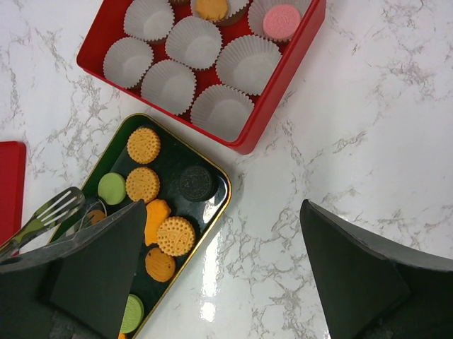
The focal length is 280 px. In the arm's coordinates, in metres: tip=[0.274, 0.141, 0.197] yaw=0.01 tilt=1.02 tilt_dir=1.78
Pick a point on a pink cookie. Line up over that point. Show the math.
Pink cookie: pixel (282, 19)
Spot straight below the gripper: (271, 206)
Gap right in the image ≈ 0.022 m
Gap up in the image ≈ 0.221 m
Image right, in the arm's axes = (cos(yaw), sin(yaw)) = (cos(0.01), sin(0.01)) = (1.000, 0.010)
Image up, in the arm's axes = (-sin(yaw), cos(yaw)) = (-0.010, 1.000)
Move = gap right × image right + gap up × image up = 0.022 × (1.000, 0.010) + 0.221 × (-0.010, 1.000) = (0.020, 0.221) m
New position = tip + move = (0.274, 0.141) + (0.020, 0.221) = (0.294, 0.362) m
Length of the move = √(0.020² + 0.221²) = 0.222 m
Lined up to begin with (within 0.02 m)? 0.222 ≥ 0.02, so no
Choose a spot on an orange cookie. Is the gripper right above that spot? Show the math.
Orange cookie: pixel (159, 264)
Spot straight below the gripper: (271, 206)
Gap right in the image ≈ -0.141 m
Gap up in the image ≈ -0.072 m
Image right, in the arm's axes = (cos(yaw), sin(yaw)) = (cos(0.01), sin(0.01)) = (1.000, 0.010)
Image up, in the arm's axes = (-sin(yaw), cos(yaw)) = (-0.010, 1.000)
Move = gap right × image right + gap up × image up = -0.141 × (1.000, 0.010) + (-0.072) × (-0.010, 1.000) = (-0.140, -0.073) m
New position = tip + move = (0.274, 0.141) + (-0.140, -0.073) = (0.134, 0.068) m
Length of the move = √((-0.140)² + (-0.073)²) = 0.158 m
Lined up (within 0.02 m)? 0.158 ≥ 0.02, so no
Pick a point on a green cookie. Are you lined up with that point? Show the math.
Green cookie: pixel (112, 183)
Spot straight below the gripper: (271, 206)
Gap right in the image ≈ -0.215 m
Gap up in the image ≈ 0.032 m
Image right, in the arm's axes = (cos(yaw), sin(yaw)) = (cos(0.01), sin(0.01)) = (1.000, 0.010)
Image up, in the arm's axes = (-sin(yaw), cos(yaw)) = (-0.010, 1.000)
Move = gap right × image right + gap up × image up = -0.215 × (1.000, 0.010) + 0.032 × (-0.010, 1.000) = (-0.215, 0.030) m
New position = tip + move = (0.274, 0.141) + (-0.215, 0.030) = (0.059, 0.171) m
Length of the move = √((-0.215)² + 0.030²) = 0.217 m
Lined up (within 0.02 m)? 0.217 ≥ 0.02, so no
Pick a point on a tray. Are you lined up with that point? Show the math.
Tray: pixel (106, 31)
Spot straight below the gripper: (271, 206)
Gap right in the image ≈ -0.203 m
Gap up in the image ≈ 0.232 m
Image right, in the arm's axes = (cos(yaw), sin(yaw)) = (cos(0.01), sin(0.01)) = (1.000, 0.010)
Image up, in the arm's axes = (-sin(yaw), cos(yaw)) = (-0.010, 1.000)
Move = gap right × image right + gap up × image up = -0.203 × (1.000, 0.010) + 0.232 × (-0.010, 1.000) = (-0.205, 0.230) m
New position = tip + move = (0.274, 0.141) + (-0.205, 0.230) = (0.069, 0.371) m
Length of the move = √((-0.205)² + 0.230²) = 0.308 m
Lined up (within 0.02 m)? 0.308 ≥ 0.02, so no
